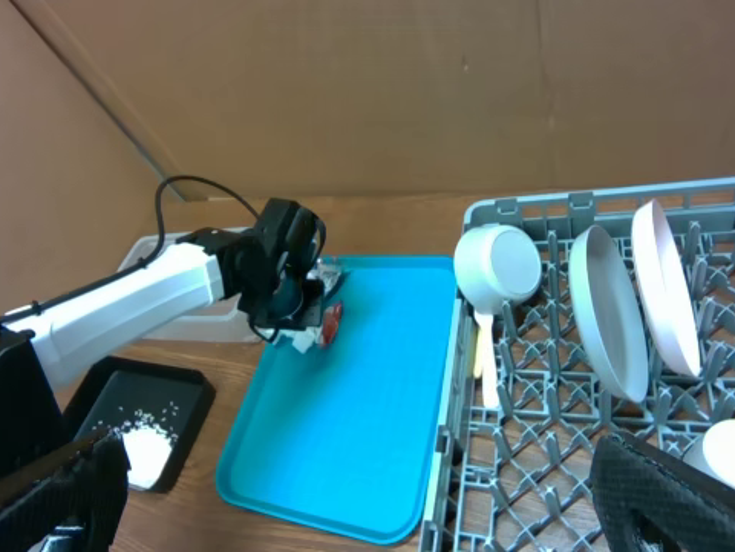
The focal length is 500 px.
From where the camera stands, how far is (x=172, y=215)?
1166 millimetres

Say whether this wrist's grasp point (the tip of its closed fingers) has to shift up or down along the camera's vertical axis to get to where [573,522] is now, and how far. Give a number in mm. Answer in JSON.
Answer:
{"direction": "down", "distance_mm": 217}

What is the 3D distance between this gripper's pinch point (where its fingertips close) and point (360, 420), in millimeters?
602

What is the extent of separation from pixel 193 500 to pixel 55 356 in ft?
1.317

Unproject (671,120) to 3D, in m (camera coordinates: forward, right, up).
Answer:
(0.644, 0.393, 0.201)

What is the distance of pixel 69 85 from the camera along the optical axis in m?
0.997

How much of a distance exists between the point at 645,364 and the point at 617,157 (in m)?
0.326

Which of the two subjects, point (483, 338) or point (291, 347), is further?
point (291, 347)

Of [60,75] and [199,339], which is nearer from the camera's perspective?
[199,339]

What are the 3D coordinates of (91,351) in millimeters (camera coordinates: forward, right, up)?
(406, -230, -63)

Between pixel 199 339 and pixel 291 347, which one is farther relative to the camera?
pixel 199 339

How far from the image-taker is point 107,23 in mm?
831

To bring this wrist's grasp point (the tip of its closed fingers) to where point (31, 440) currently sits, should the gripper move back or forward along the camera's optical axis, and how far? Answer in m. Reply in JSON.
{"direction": "forward", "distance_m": 0.267}

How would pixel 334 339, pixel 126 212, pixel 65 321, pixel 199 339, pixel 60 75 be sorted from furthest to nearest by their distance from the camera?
pixel 126 212 → pixel 60 75 → pixel 199 339 → pixel 334 339 → pixel 65 321

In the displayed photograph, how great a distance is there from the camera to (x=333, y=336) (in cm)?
77.1

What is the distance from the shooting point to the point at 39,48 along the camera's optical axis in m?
0.937

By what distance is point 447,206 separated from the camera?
0.862 metres

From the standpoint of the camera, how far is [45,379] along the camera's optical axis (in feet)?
1.200

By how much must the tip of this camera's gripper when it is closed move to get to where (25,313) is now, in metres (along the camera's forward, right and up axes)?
(0.296, -0.273, 0.004)

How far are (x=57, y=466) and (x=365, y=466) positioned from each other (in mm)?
602

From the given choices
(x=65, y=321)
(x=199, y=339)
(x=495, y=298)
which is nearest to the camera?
(x=65, y=321)

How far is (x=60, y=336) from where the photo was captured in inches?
15.14

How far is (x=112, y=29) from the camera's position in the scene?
83.7 cm

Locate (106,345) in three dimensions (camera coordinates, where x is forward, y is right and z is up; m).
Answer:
(0.417, -0.223, -0.060)

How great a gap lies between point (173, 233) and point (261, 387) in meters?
0.517

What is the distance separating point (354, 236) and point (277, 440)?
37.7cm

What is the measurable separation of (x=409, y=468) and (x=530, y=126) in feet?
1.643
